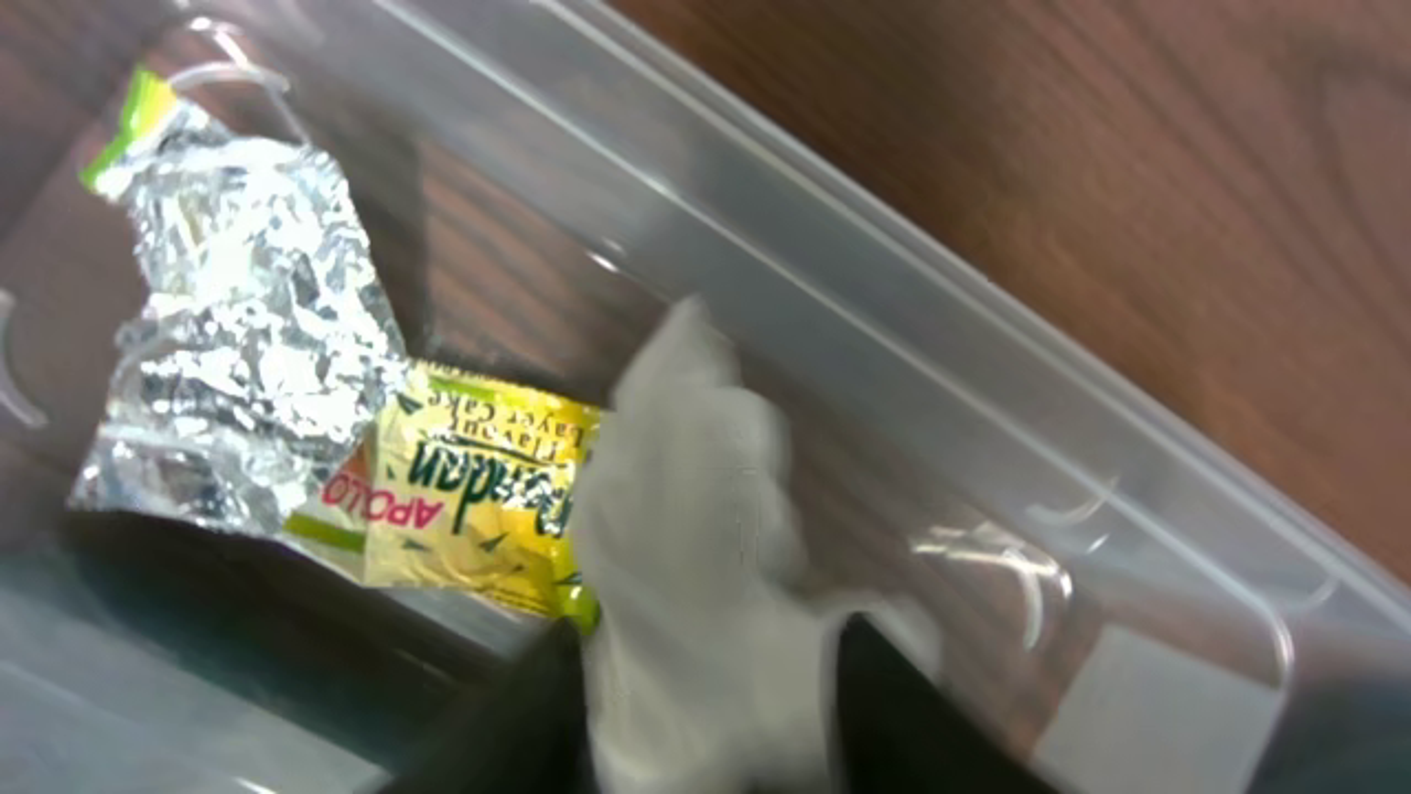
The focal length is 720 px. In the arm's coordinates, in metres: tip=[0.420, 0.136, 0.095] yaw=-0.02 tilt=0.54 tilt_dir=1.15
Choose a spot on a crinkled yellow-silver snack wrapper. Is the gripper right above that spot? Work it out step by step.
Crinkled yellow-silver snack wrapper: pixel (261, 351)
Where the gripper would land: (621, 535)
Offset right in the picture ≈ -0.084 m
Offset up in the picture ≈ 0.045 m
Picture right, in the arm's axes = (cos(yaw), sin(yaw)) = (cos(-0.02), sin(-0.02)) = (1.000, -0.020)
Picture up, in the arm's axes = (-sin(yaw), cos(yaw)) = (0.020, 1.000)
Move = offset right × picture right + offset up × picture up = -0.084 × (1.000, -0.020) + 0.045 × (0.020, 1.000) = (-0.083, 0.047) m
New position = tip + move = (0.420, 0.136) + (-0.083, 0.047) = (0.337, 0.183) m
Length of the move = √((-0.083)² + 0.047²) = 0.095 m
Lined up (within 0.02 m)? 0.095 ≥ 0.02, so no
